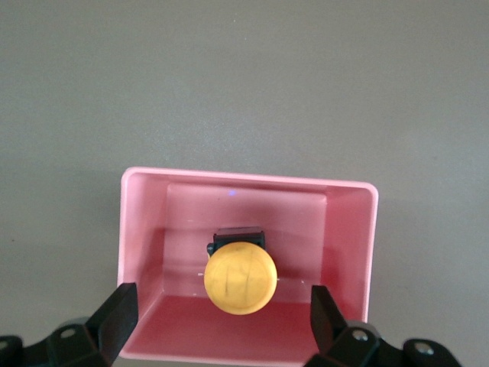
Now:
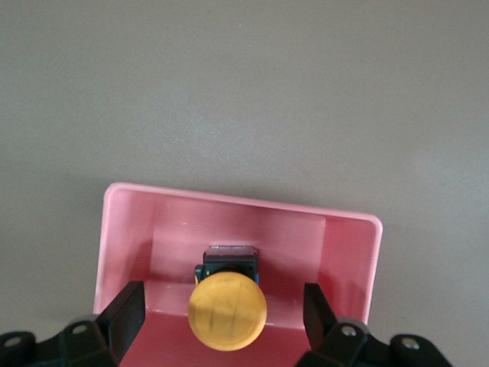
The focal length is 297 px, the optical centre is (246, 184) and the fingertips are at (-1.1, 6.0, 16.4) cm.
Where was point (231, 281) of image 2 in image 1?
[242, 249]
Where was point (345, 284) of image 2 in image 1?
[348, 255]
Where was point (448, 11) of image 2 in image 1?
out of view
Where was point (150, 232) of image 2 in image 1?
[162, 221]
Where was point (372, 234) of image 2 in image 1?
[369, 202]
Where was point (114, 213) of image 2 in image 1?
[131, 197]
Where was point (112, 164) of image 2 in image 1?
[122, 158]
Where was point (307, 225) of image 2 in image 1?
[309, 203]
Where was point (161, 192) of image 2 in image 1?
[172, 174]
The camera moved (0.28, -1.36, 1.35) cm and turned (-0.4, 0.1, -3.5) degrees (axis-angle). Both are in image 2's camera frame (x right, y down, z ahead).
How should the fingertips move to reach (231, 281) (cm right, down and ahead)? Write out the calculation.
Same point in image 1: (242, 249)
Lens distortion: small
Corrected for the turn = (242, 249) rotated by (0.4, -0.1, 3.5) degrees = (238, 246)
Disparity in y = 246 − 281 = -35 px
Pixels from centre = 246 − 184 = 62 px
Depth = (focal length × move down − pixels from centre × move ahead) ÷ disparity = (297 × (-1.36) − 62 × 1.35) ÷ (-35) = (-403.92 − 83.7) ÷ (-35) = -487.62 ÷ (-35) = 13.9 cm
Right of the camera = (x − centre x) × depth ÷ focal length = (231 − 246) × 13.9 ÷ 297 = -0.7 cm
Down from the camera = (y − centre y) × depth ÷ focal length = (281 − 184) × 13.9 ÷ 297 = 4.5 cm
From the fingertips = (right, down, depth) − fingertips = (-0.7, 4.5, 13.9) − (-1.1, 6.0, 16.4) = (0.4, -1.5, -2.5) cm
Would the fingertips close on that exact spot? maybe
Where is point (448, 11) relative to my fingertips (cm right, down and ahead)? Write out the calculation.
Same point in image 1: out of view, so can't triangulate
Estimated depth ≈ 22.1 cm
Right of the camera ≈ 15.2 cm
Down from the camera ≈ -13.0 cm
From the fingertips = (right, down, depth) − fingertips = (15.2, -13.0, 22.1) − (-1.1, 6.0, 16.4) = (16.3, -19.0, 5.7) cm
Would the fingertips close on that exact spot? no
